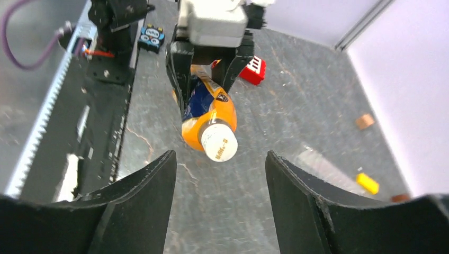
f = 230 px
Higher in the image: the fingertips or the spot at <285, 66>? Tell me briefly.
In the image, the spot at <285, 66> appears higher than the fingertips.

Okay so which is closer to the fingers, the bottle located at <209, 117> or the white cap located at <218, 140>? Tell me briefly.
closer: the white cap

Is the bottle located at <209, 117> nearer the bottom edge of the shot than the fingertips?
no

